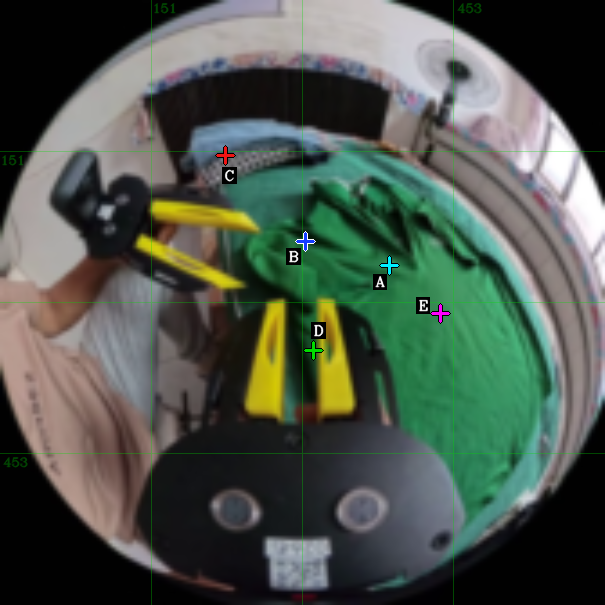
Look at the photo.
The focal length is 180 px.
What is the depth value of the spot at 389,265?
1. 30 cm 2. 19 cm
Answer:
1
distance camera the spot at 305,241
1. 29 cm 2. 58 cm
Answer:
1
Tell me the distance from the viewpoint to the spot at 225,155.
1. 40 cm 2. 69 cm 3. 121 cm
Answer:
1
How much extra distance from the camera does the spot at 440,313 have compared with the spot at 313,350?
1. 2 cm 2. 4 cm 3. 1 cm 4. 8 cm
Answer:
2
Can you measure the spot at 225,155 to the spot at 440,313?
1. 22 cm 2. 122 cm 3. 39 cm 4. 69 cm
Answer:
4
